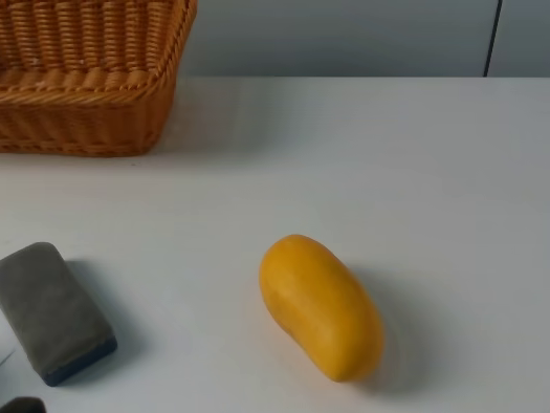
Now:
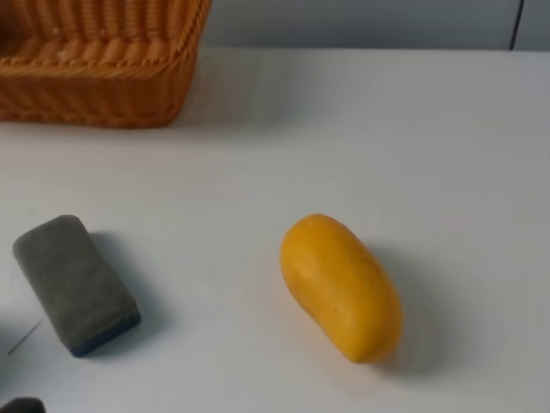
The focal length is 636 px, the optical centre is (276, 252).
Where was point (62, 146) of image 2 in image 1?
[39, 174]
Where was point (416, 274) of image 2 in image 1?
[397, 293]
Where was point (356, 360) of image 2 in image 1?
[338, 378]
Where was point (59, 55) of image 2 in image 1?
[37, 84]
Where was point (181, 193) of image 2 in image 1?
[160, 218]
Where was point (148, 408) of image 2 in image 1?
out of view
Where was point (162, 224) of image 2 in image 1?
[140, 249]
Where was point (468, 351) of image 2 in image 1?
[452, 370]
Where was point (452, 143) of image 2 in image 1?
[430, 164]
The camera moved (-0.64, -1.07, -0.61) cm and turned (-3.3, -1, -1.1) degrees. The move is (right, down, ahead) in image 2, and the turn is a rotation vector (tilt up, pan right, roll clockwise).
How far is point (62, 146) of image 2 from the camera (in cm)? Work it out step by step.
In image 1: (39, 174)
Lens distortion: small
Corrected for the turn = (39, 174) rotated by (3.3, 1, 1.1) degrees = (51, 133)
Disparity in y = 133 - 146 = -13 px
Pixels from centre = 133 - 252 = -119 px
Depth = (focal length * move down - pixels from centre * move ahead) / disparity = (636 * (-1.07) - (-119) * (-0.61)) / (-13) = (-680.52 - 72.59) / (-13) = -753.11 / (-13) = 57.9 cm
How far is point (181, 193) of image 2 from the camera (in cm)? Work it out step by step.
In image 1: (160, 218)
Lens distortion: small
Corrected for the turn = (160, 218) rotated by (3.3, 1, 1.1) degrees = (172, 179)
Disparity in y = 179 - 193 = -14 px
Pixels from centre = 179 - 252 = -73 px
Depth = (focal length * move down - pixels from centre * move ahead) / disparity = (636 * (-1.07) - (-73) * (-0.61)) / (-14) = (-680.52 - 44.53) / (-14) = -725.05 / (-14) = 51.8 cm
